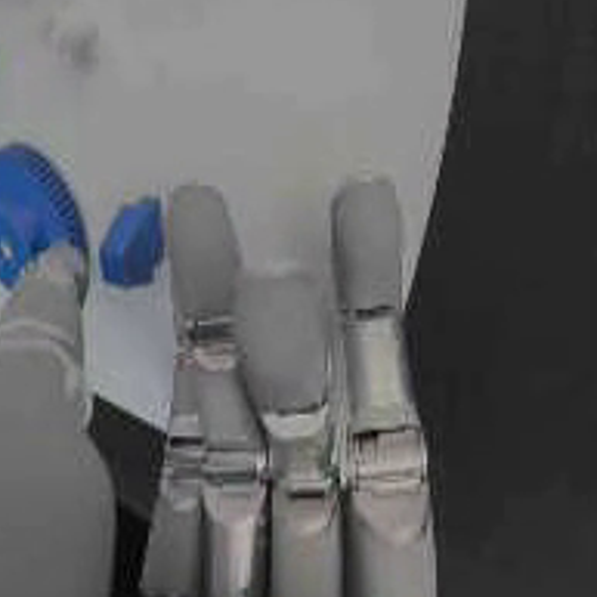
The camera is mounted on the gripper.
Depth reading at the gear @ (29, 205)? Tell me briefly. Somewhere near 130 mm.
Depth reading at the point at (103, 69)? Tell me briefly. Somewhere near 113 mm.
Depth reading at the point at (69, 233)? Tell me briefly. Somewhere near 135 mm.
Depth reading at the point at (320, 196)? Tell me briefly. Somewhere near 116 mm.
